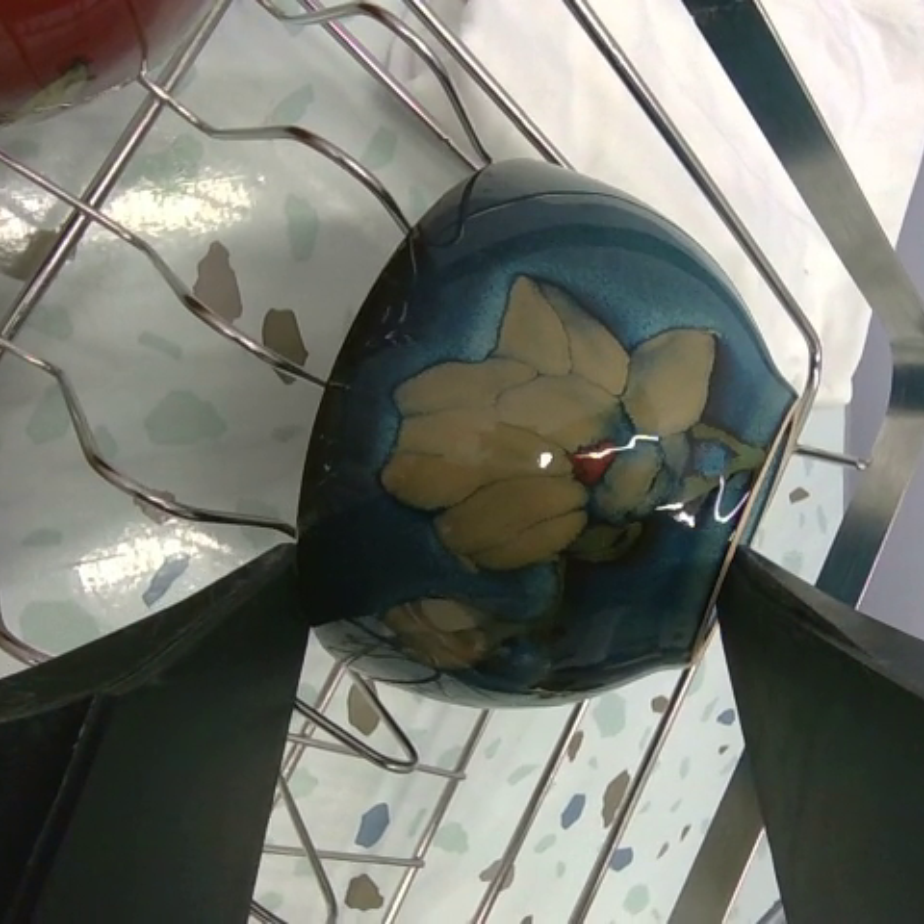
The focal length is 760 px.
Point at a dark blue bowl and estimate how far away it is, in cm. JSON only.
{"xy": [557, 403], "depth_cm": 11.9}
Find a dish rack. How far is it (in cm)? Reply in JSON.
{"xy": [738, 29], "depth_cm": 14.3}
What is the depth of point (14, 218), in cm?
16.6
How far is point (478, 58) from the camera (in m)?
0.211
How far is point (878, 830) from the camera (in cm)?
8.2
